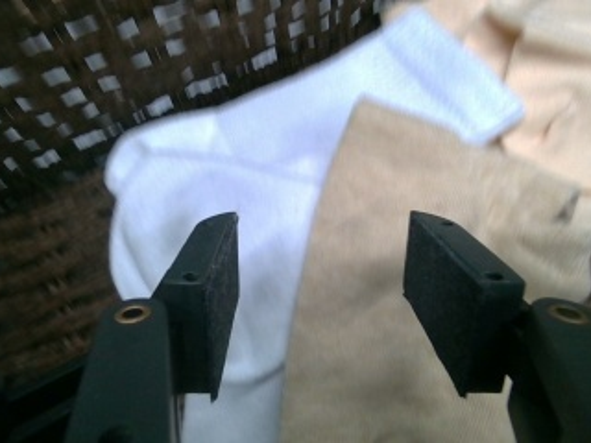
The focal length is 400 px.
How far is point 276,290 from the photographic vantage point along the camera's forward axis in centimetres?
11.8

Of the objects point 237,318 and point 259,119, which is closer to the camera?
point 237,318

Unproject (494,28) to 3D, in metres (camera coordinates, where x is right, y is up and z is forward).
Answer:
(0.079, 0.077, 0.161)

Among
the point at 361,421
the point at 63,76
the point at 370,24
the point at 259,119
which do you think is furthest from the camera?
the point at 370,24

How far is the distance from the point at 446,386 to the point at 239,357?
60 millimetres

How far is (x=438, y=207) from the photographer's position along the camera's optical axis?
0.123 meters

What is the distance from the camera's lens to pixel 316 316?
0.113 metres

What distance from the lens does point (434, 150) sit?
12.9cm

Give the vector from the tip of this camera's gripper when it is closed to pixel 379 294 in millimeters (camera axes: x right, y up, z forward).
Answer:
(19, -14, 4)

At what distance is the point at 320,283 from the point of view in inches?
4.48

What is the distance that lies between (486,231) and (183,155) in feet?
0.321

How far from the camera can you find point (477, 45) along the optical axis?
0.539ft

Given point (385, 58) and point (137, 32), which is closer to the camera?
point (137, 32)

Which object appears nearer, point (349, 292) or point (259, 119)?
point (349, 292)

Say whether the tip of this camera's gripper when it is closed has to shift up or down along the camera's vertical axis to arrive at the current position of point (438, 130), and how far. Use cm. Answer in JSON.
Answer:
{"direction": "up", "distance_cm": 3.7}

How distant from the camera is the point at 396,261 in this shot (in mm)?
118

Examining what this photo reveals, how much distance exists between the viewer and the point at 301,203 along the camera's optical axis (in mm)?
125

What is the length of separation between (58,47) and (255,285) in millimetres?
99

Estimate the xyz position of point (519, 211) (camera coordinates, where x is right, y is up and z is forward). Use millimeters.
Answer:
(67, 3, 122)

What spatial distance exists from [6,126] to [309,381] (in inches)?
5.26

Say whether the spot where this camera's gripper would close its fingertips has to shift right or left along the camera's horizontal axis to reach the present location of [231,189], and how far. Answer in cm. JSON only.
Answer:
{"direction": "left", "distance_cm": 2.6}

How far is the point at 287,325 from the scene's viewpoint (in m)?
0.115

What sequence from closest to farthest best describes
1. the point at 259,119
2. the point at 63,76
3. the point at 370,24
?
the point at 63,76
the point at 259,119
the point at 370,24

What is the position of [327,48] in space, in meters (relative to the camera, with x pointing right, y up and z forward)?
(0.015, 0.082, 0.192)

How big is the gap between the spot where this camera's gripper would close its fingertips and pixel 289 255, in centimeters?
1.0

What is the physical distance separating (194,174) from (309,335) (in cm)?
6.0

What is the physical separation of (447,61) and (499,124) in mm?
33
